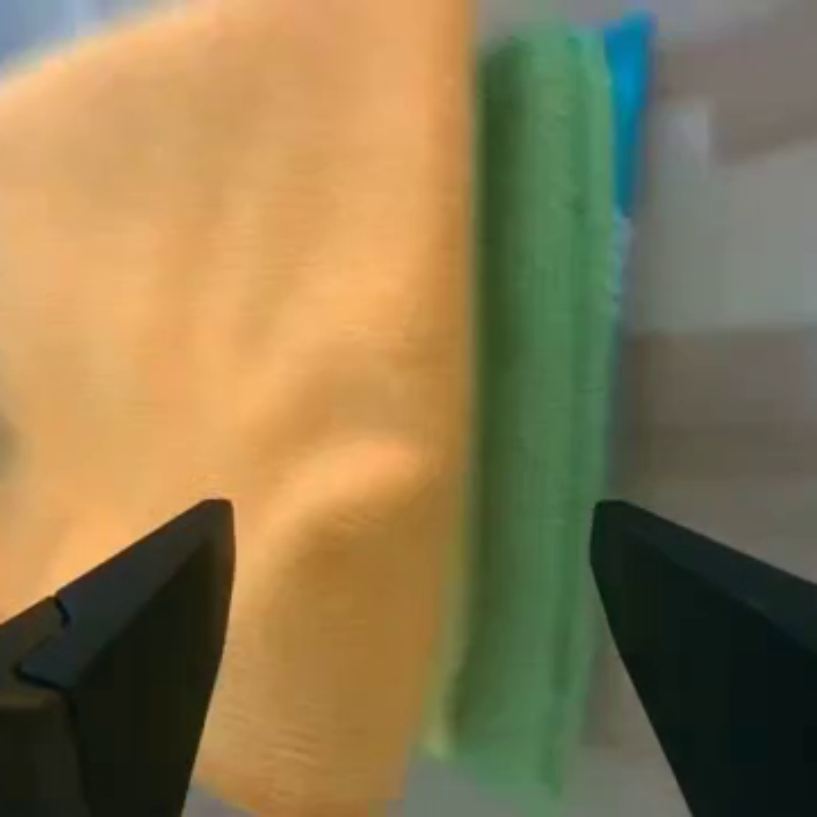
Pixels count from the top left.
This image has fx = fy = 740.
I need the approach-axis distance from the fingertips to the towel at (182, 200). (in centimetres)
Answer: 8.5
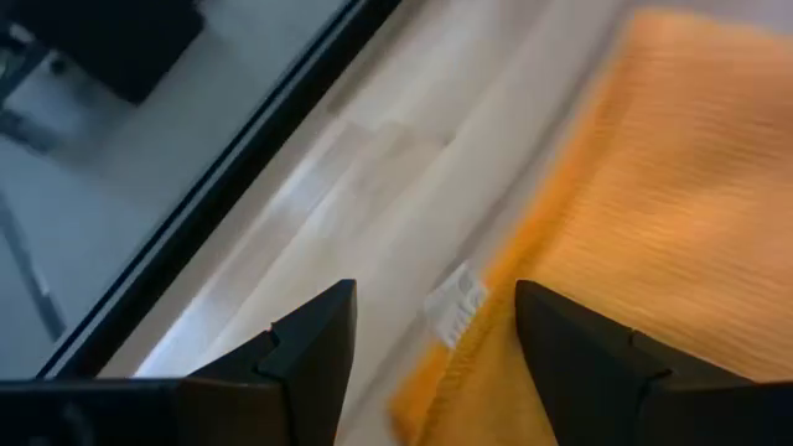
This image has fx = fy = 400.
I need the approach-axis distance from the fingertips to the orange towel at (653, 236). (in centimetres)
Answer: 2.3
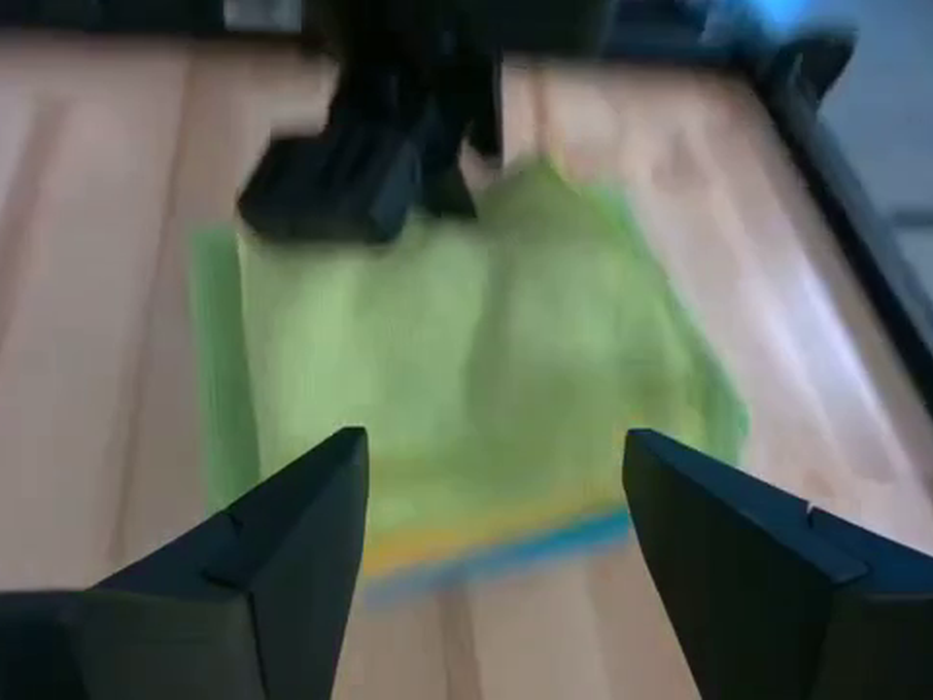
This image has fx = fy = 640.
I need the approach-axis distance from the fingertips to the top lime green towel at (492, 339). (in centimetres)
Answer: 11.6
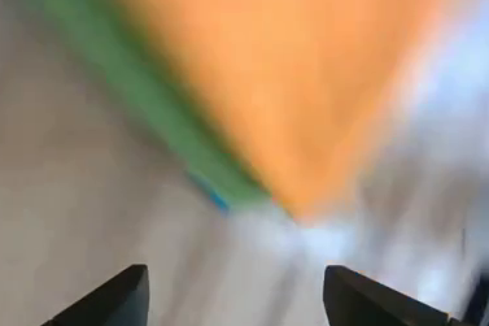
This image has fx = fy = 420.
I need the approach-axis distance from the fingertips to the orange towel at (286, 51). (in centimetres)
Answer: 7.3
